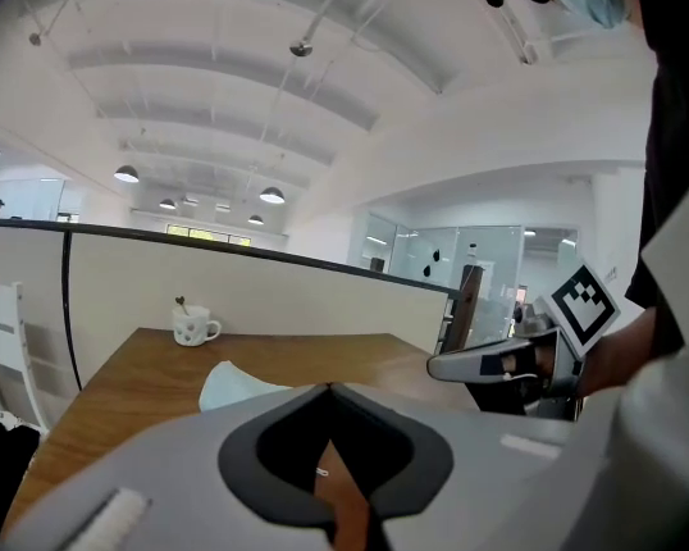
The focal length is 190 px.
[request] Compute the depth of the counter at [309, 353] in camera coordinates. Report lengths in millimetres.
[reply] About 536 millimetres.
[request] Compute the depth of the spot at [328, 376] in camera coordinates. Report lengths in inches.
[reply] About 17.0 inches.
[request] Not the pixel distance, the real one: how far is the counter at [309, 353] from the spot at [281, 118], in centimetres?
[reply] About 418.3 centimetres.
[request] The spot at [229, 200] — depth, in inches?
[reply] About 199.0 inches.
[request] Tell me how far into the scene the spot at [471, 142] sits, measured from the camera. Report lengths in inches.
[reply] About 66.7 inches.
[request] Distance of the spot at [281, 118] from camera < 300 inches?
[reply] Yes.
